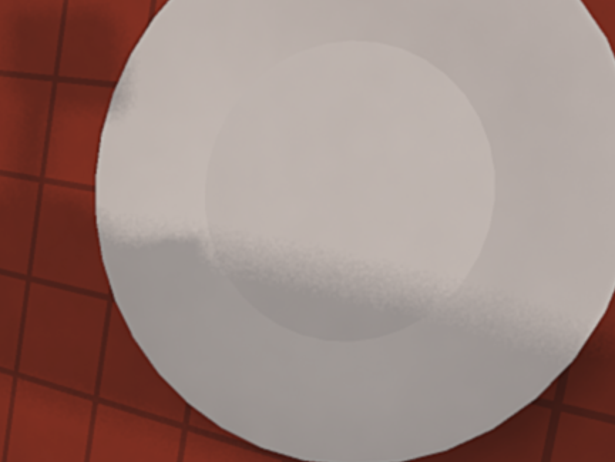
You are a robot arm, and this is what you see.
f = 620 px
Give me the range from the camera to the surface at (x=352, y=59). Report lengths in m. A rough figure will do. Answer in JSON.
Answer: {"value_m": 0.30}
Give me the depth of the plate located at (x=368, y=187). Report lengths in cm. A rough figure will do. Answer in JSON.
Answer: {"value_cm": 29}
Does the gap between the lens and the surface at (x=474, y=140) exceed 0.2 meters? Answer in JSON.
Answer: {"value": true}
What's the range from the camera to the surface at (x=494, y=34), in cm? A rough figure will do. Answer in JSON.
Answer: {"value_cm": 27}
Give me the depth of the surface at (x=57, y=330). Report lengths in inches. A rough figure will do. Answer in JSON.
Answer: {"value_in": 14}
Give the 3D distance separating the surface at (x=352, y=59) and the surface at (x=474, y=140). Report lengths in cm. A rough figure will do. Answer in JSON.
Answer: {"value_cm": 7}
